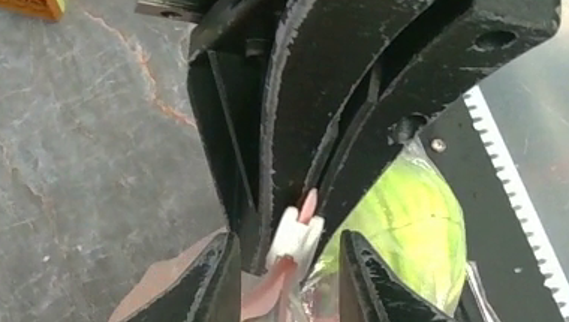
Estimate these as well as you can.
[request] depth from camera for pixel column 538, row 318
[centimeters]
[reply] Around 44.8 centimetres
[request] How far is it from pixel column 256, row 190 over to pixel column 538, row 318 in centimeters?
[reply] Around 34.7 centimetres
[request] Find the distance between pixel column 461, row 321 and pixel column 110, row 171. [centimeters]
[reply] Around 27.9 centimetres
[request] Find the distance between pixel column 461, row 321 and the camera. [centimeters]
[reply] Around 45.1 centimetres
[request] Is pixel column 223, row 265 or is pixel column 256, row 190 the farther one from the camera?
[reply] Pixel column 256, row 190
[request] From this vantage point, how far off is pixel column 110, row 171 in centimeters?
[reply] Around 49.1 centimetres
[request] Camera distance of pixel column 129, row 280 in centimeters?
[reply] Around 45.9 centimetres
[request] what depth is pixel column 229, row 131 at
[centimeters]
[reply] Around 17.4 centimetres
